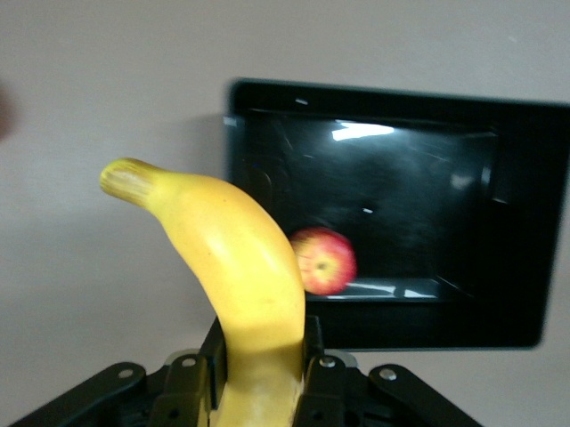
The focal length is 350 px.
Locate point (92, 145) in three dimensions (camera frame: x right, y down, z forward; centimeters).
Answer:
(-21.2, -7.8, 37.1)

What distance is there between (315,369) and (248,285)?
0.129ft

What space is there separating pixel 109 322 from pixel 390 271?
1.119 ft

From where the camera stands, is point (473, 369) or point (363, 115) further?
point (473, 369)

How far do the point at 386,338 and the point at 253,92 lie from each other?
0.283 m

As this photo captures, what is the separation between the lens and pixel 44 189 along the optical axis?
37.4cm

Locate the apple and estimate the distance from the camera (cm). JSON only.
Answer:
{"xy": [325, 260], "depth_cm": 35.3}

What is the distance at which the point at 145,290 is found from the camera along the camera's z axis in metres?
0.401

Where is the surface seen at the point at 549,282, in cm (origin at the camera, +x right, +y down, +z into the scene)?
(26.4, 6.6, 34.6)

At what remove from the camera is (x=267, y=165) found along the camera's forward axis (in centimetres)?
38.7

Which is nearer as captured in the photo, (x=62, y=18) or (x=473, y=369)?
(x=62, y=18)

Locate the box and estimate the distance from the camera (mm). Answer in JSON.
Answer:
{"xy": [534, 268], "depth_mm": 360}

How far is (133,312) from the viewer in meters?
0.404

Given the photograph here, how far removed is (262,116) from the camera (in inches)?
14.93

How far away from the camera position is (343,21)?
1.222 ft

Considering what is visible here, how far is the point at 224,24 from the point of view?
14.31 inches

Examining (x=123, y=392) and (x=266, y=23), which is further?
(x=266, y=23)

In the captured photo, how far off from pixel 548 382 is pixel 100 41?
69.5 cm

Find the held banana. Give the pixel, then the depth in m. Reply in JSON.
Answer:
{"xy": [236, 285], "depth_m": 0.132}

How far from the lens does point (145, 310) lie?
0.405 meters
